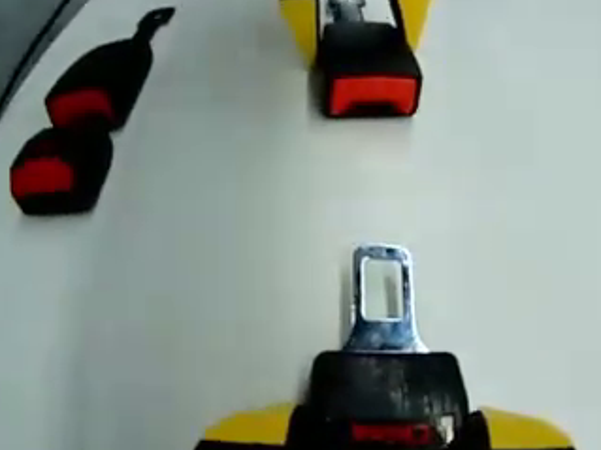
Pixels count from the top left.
How do the point at (200, 142) and the point at (364, 221) compare, which is closer to the camera? Reply in plain English.
Answer: I'd say the point at (364, 221).
How do the point at (349, 132) and the point at (221, 424) compare, which is closer to the camera? Reply in plain English.
Answer: I'd say the point at (221, 424).
How do the point at (541, 238) and the point at (140, 435) compare, which is closer to the camera? Reply in plain English.
Answer: I'd say the point at (140, 435).
Please tell me the depth of the point at (500, 241) as seen from the camera. (Unit: cm) Reply in plain English.
Answer: Depth: 16.0 centimeters.
What's the 3D distance the point at (140, 435) to the point at (364, 221) (cm)? Reply in plain English.
Answer: Straight line: 12.6 centimeters.
